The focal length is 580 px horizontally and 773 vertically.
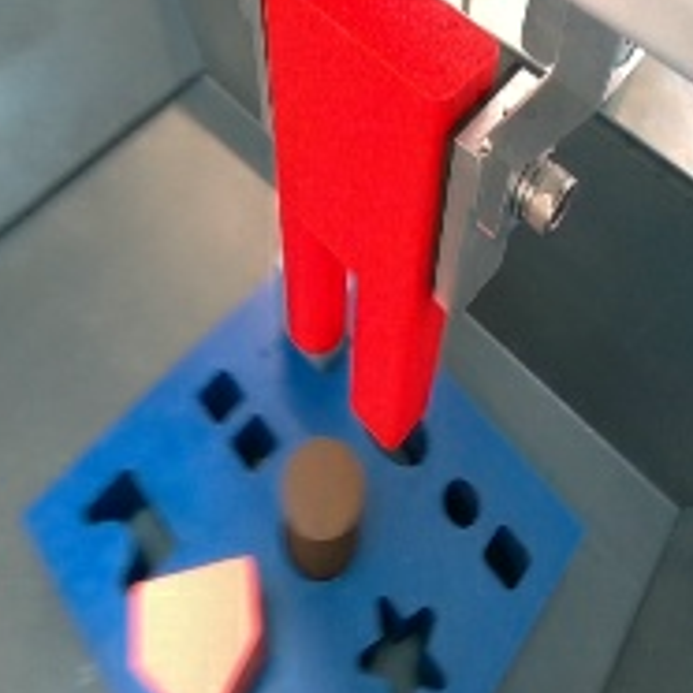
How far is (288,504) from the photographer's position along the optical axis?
286 mm

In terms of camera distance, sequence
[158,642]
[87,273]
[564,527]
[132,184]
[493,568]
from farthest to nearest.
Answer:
[132,184], [87,273], [493,568], [564,527], [158,642]

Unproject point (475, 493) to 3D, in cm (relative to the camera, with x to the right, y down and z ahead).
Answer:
(7.6, 6.5, 34.7)

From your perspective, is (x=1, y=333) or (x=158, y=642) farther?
(x=1, y=333)

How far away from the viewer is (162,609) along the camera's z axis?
26.4 cm

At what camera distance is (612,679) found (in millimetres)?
347

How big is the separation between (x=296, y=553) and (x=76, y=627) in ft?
0.500

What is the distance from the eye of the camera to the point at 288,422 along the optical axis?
1.174 ft

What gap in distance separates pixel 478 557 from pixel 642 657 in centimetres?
11.1

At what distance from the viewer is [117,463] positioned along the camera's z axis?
343 mm

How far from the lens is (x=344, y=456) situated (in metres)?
0.297

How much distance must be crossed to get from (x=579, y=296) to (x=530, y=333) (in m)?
0.045

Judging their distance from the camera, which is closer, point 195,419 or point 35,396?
point 195,419

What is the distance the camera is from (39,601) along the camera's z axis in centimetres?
36.0

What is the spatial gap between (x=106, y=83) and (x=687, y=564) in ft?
1.726

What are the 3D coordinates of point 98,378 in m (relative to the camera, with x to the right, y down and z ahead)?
(-0.179, 0.017, 0.421)

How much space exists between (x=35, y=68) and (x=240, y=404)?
293 millimetres

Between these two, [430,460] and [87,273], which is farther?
[87,273]

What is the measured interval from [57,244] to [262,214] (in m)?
0.167

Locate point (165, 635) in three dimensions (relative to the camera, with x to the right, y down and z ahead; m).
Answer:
(-0.079, 0.095, 0.260)

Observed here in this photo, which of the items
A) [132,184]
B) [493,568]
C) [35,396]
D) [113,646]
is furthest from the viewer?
[132,184]

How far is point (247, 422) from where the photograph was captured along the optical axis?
35.9cm

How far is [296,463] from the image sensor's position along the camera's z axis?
0.965 ft
